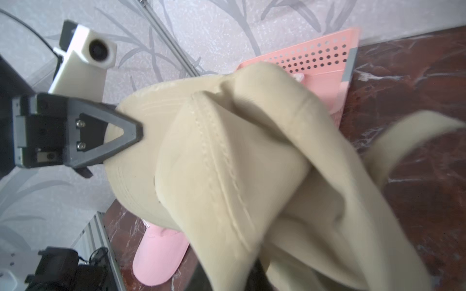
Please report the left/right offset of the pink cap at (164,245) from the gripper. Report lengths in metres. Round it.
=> left by 0.15 metres
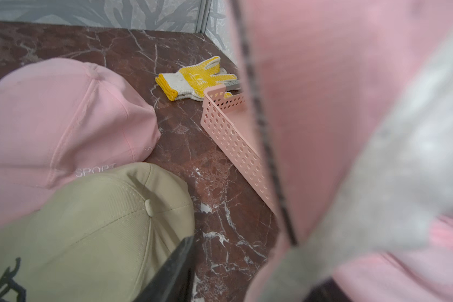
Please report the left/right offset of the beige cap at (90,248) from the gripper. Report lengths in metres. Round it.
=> left by 0.12 metres
